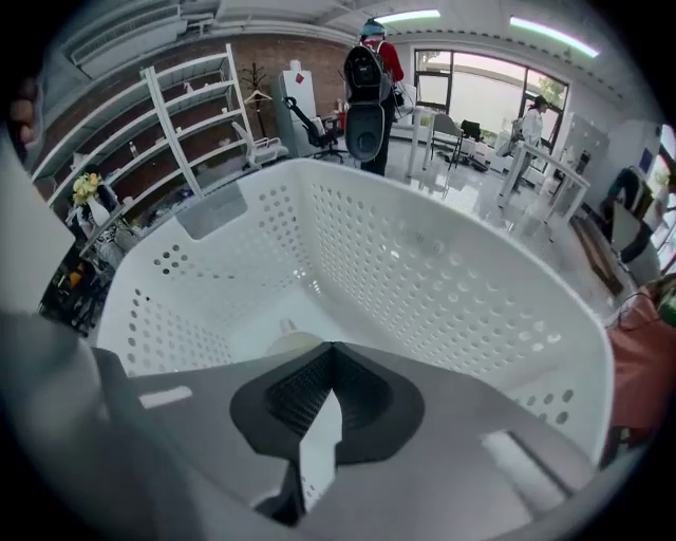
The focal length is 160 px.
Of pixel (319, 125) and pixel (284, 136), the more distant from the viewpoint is pixel (284, 136).
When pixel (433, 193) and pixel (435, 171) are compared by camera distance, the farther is pixel (435, 171).
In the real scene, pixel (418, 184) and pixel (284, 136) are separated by 8.2ft, point to point.
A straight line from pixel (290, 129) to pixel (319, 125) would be 2.2ft long.
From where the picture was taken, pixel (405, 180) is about 5.5ft away.
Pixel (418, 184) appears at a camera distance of 5.3ft.
